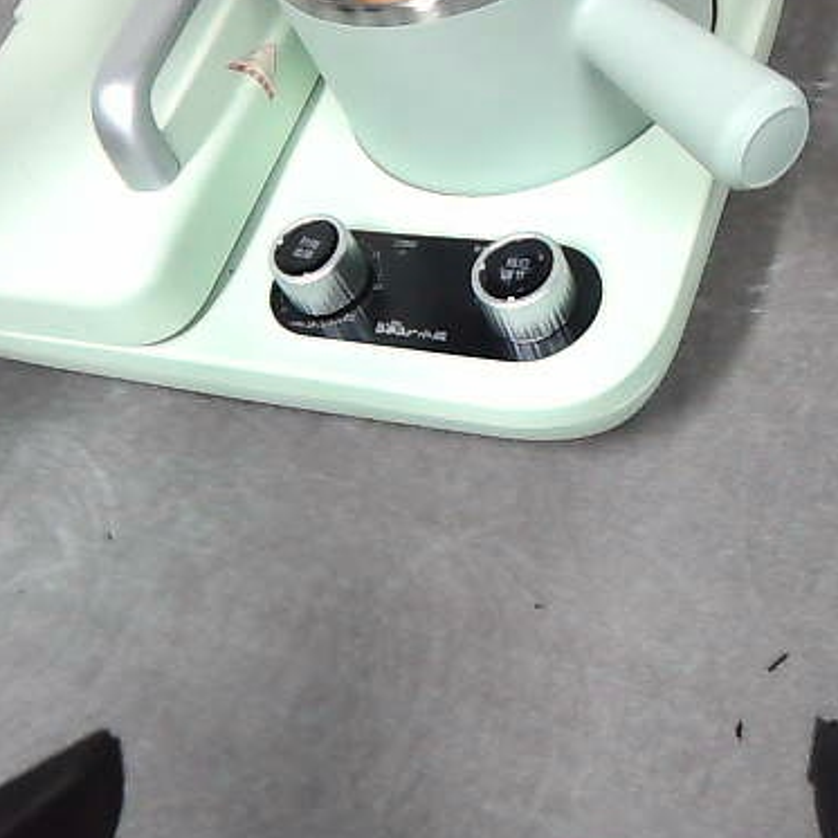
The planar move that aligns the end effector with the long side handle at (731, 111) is 74 mm right and 75 mm up.
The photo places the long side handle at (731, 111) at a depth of 282 mm.
